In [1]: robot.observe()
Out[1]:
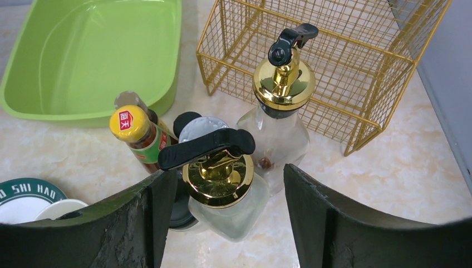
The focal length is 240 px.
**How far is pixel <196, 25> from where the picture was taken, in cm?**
51.5

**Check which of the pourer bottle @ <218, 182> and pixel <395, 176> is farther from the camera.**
pixel <395, 176>

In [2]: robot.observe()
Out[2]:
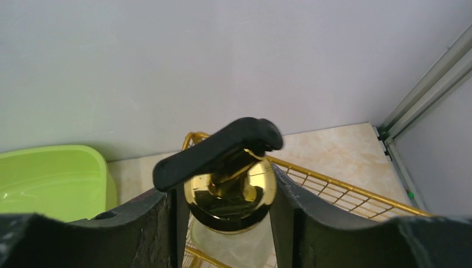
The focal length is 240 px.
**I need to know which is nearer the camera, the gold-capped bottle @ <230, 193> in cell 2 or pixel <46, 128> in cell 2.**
gold-capped bottle @ <230, 193> in cell 2

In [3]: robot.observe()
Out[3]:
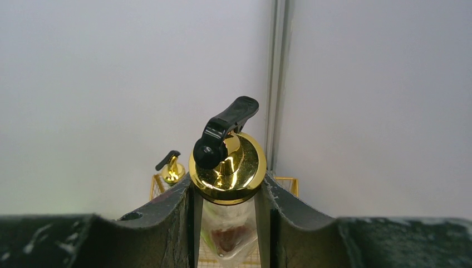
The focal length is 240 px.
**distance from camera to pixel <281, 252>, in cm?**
6.7

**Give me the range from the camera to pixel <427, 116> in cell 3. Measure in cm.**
29.5

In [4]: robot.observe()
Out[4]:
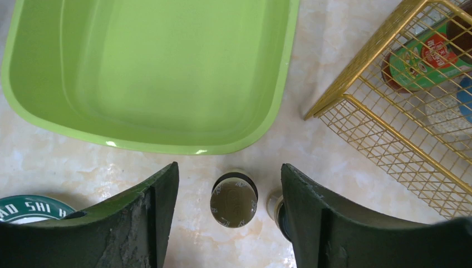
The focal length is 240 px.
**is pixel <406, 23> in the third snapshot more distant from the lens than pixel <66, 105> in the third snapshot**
No.

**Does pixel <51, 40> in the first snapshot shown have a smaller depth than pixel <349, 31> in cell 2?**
No.

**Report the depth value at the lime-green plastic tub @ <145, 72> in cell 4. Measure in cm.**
31.2

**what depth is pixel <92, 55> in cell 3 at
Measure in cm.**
38.5

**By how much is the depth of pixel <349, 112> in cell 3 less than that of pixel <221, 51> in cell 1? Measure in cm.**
7.0

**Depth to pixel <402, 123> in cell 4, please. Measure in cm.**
29.7

